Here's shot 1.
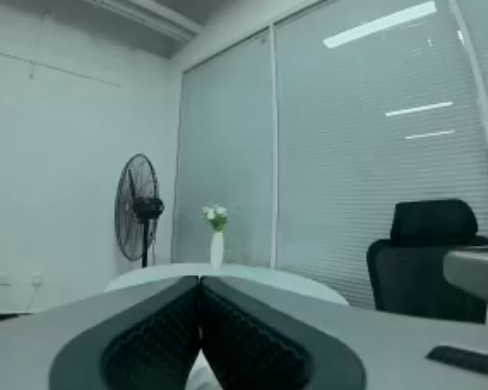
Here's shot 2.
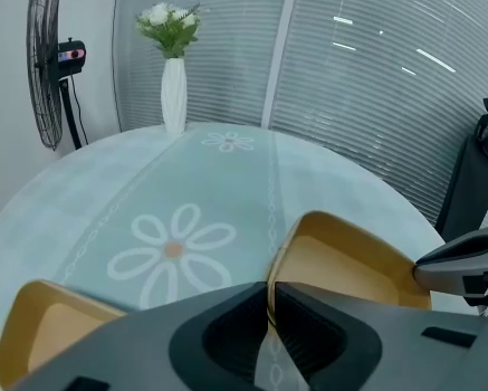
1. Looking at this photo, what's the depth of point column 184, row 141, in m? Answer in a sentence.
Point column 184, row 141 lies at roughly 0.46 meters from the camera.
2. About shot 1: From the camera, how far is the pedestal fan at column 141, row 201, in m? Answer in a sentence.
The pedestal fan at column 141, row 201 appears at a camera distance of 1.73 meters.
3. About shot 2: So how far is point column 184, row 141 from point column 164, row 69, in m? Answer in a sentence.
The direct distance between point column 184, row 141 and point column 164, row 69 works out to 0.20 meters.
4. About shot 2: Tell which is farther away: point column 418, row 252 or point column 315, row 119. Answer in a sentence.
Checking point column 418, row 252 against point column 315, row 119, the farther from the camera turns out to be point column 315, row 119.
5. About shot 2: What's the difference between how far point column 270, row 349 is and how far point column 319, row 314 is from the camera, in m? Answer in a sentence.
The depth gap between point column 319, row 314 and the farther point column 270, row 349 is 0.06 meters.
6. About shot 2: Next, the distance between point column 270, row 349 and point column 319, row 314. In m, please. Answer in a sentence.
The direct distance between point column 270, row 349 and point column 319, row 314 works out to 0.11 meters.
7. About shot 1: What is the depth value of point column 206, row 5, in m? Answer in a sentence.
Point column 206, row 5 lies at roughly 2.16 meters from the camera.
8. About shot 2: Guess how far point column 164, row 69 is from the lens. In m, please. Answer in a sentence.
Relative to the camera, point column 164, row 69 sits at a depth of 0.38 meters.
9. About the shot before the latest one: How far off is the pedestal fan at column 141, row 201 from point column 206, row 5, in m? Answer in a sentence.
The straight-line distance between point column 206, row 5 and the pedestal fan at column 141, row 201 is 2.04 meters.
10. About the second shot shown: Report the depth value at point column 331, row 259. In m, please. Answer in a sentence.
By my estimate, point column 331, row 259 is 0.15 meters from the camera.
